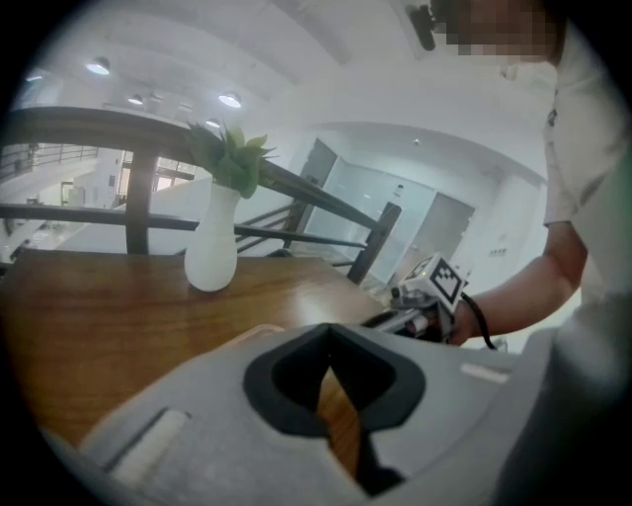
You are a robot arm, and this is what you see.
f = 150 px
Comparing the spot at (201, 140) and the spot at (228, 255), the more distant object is the spot at (228, 255).
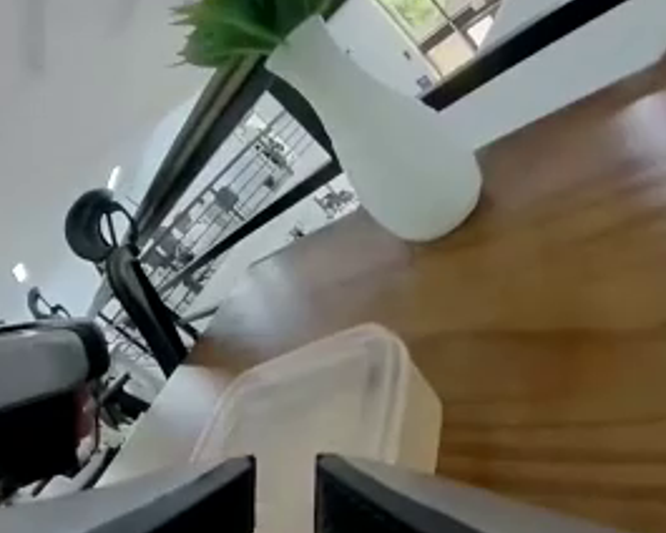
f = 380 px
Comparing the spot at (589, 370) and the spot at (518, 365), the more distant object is the spot at (518, 365).
